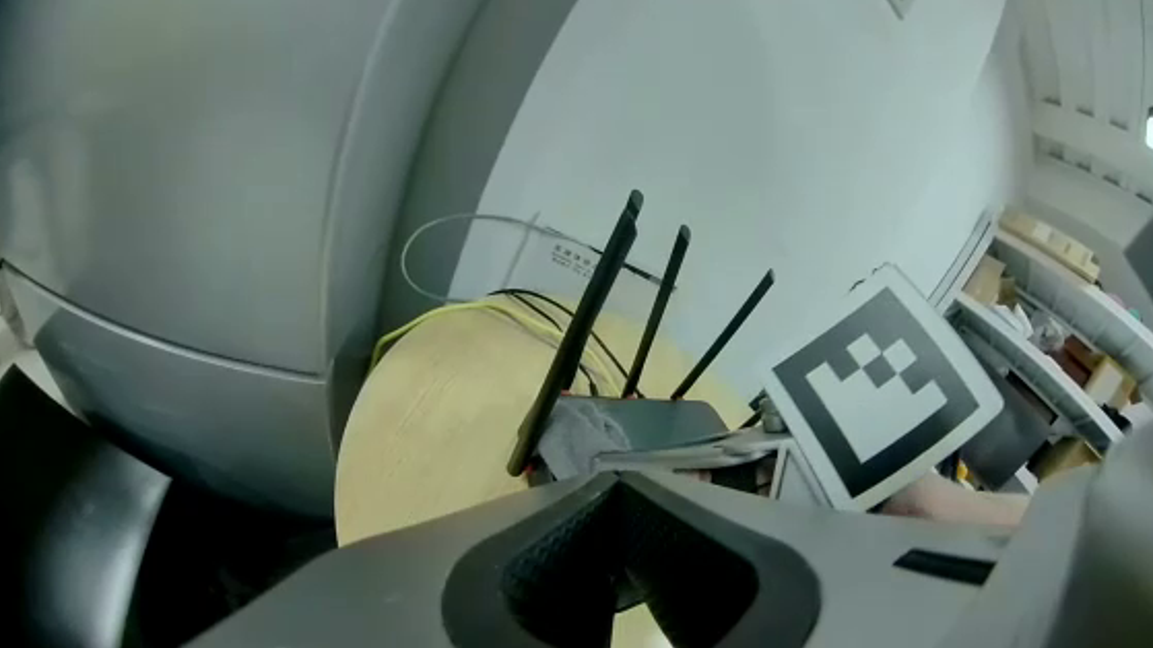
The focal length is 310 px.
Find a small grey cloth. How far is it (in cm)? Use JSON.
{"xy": [578, 434], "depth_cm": 19.8}
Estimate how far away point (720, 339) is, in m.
0.357
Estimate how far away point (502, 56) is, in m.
0.473
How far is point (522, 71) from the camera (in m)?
0.471
